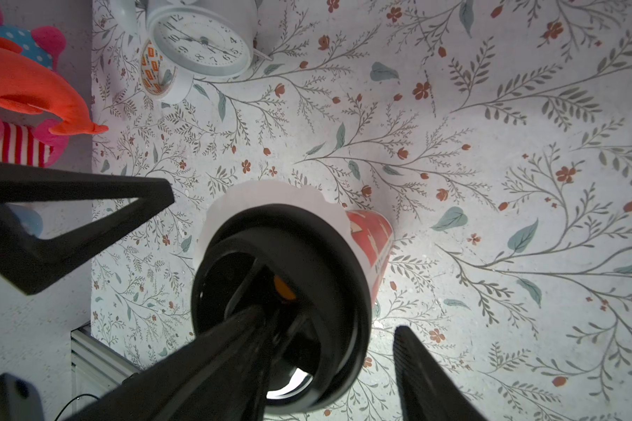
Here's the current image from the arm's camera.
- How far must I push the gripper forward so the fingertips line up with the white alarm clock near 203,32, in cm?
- Around 24.1 cm to go.
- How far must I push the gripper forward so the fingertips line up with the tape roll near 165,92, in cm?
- Around 31.7 cm to go.
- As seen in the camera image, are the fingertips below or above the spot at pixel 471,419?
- The fingertips appear above the spot at pixel 471,419 in the camera image.
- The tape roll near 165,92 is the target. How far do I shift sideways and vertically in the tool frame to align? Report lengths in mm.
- Aligning the claw with the tape roll near 165,92 in the tool frame takes 251 mm left and 73 mm up.
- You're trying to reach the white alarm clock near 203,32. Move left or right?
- Pretty sure it's left.
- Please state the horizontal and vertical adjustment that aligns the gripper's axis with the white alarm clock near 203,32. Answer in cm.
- It's 14.2 cm left and 13.1 cm up in the gripper's frame.
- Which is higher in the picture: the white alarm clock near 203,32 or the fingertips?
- In the picture, the white alarm clock near 203,32 appears higher than the fingertips.
